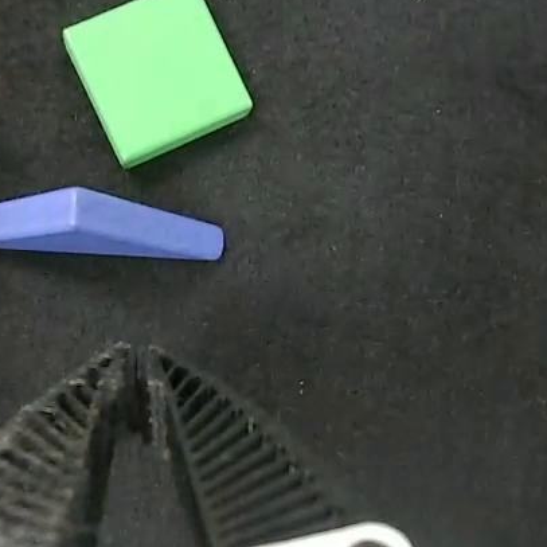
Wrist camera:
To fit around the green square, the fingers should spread 1.4 inches.
